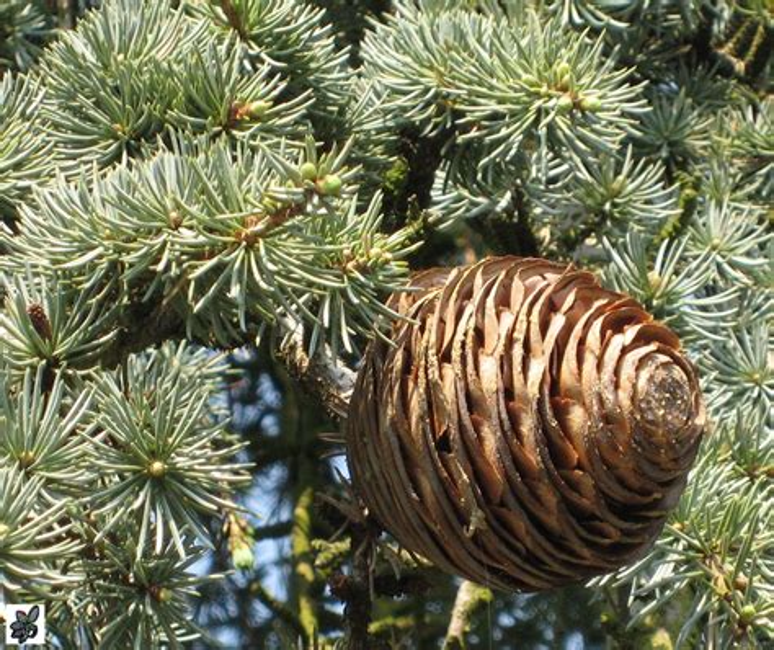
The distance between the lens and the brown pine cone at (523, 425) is 44.7 cm.
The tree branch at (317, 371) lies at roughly 48.7 cm from the camera.
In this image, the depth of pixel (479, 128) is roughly 51.8 cm.
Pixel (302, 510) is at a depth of 68.3 cm.
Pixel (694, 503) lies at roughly 48.9 cm from the camera.
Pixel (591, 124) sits 49.9 cm from the camera.
